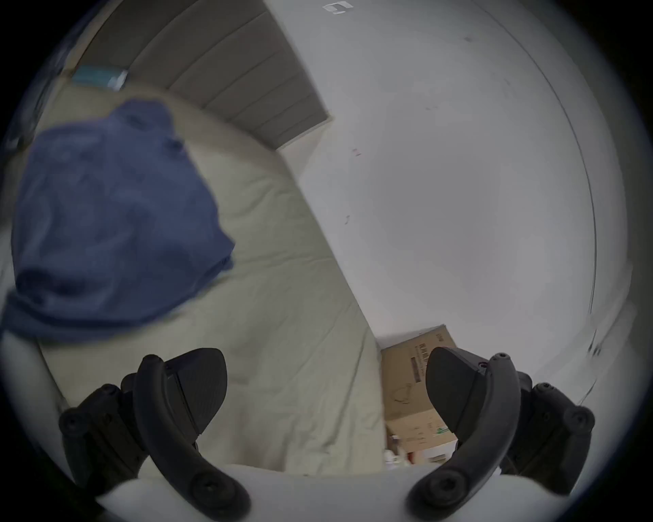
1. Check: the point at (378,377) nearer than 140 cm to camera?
Yes
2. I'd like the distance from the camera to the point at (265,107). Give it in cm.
Around 59.1 cm
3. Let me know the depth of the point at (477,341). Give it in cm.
Around 109.4 cm
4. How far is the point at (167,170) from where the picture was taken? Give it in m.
Around 0.251 m
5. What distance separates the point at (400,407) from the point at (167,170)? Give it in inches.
Around 47.3 in
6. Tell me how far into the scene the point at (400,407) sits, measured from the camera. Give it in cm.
Around 73.2 cm
